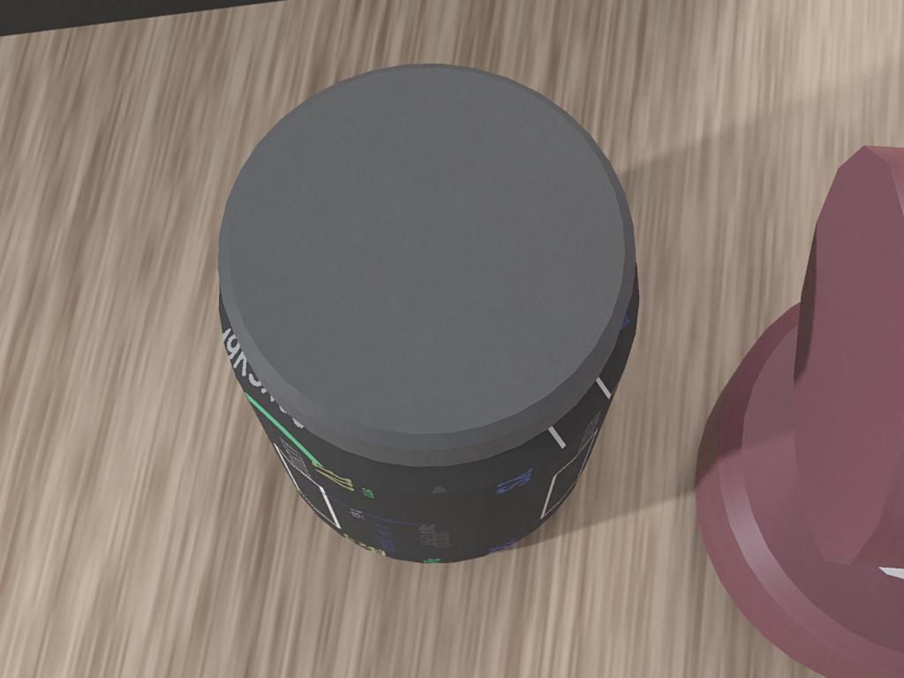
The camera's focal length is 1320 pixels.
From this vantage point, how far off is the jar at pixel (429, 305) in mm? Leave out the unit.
207
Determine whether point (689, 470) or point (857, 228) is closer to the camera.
point (857, 228)
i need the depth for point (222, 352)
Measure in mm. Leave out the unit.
307
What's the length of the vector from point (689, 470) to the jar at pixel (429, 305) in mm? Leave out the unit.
113
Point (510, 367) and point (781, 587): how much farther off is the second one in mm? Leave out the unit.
52
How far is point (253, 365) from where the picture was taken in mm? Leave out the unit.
206
